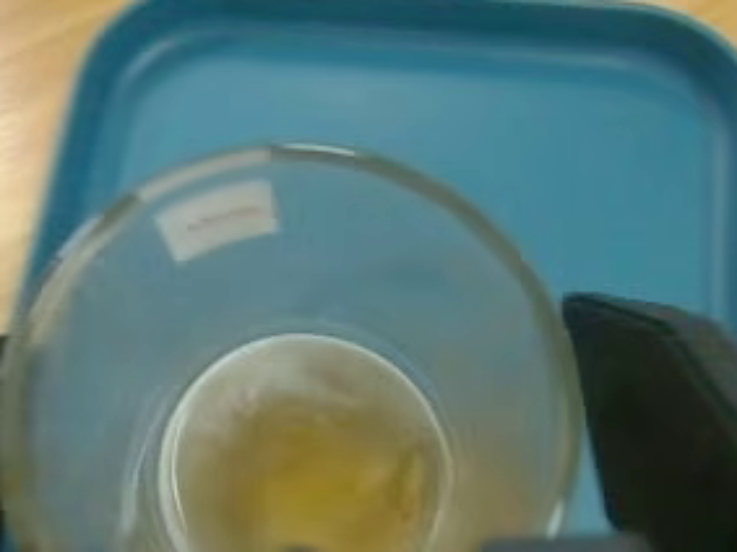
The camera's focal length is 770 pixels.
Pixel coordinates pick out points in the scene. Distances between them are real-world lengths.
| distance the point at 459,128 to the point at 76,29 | 10.8 centimetres |
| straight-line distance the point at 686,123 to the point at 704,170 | 1.3 centimetres |
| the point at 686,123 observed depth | 20.8 centimetres |
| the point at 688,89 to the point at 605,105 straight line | 2.0 centimetres |
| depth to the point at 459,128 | 20.7 centimetres |
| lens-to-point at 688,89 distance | 21.0 centimetres |
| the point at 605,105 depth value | 21.0 centimetres |
